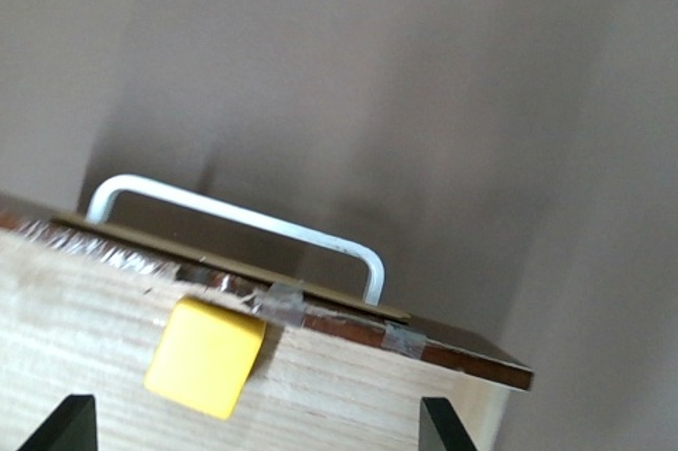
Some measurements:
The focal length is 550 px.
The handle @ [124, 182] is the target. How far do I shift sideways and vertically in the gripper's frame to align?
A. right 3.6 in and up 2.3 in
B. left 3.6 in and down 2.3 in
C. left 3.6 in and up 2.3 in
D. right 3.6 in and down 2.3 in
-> C
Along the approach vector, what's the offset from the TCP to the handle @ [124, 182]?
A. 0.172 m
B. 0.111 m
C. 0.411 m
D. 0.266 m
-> A
